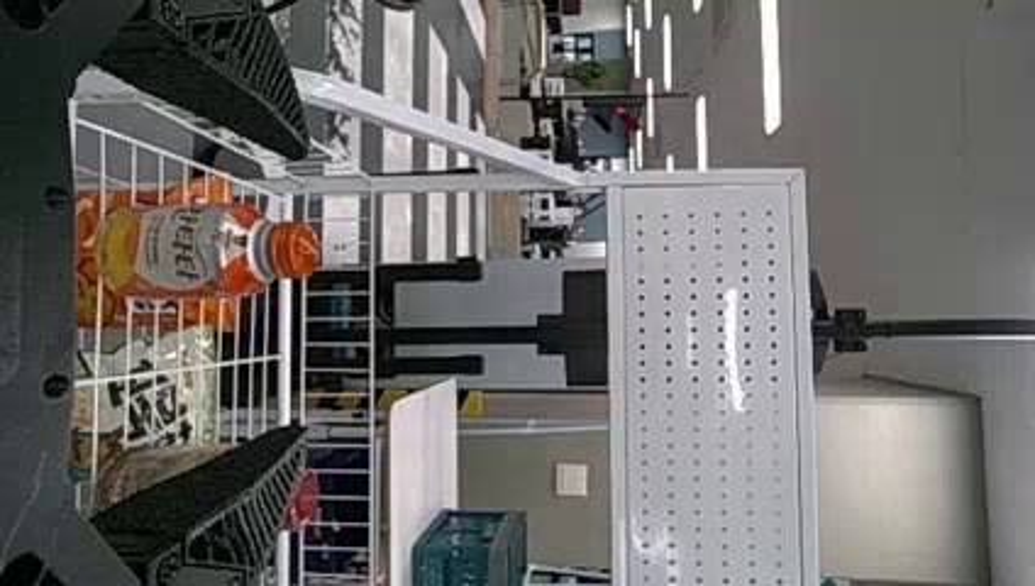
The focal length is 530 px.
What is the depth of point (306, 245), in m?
0.350
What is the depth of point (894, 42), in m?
2.489
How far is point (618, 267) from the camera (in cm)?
52.3
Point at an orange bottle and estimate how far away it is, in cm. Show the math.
Location: (176, 250)
Edge pixels: (207, 206), (207, 296)
Span in pixels = 296 − 206 = 90 px
Real span ≈ 5.8 cm
Distance from the camera = focal length × real span / span in pixels = 530 × 5.8 / 90 = 34.2 cm
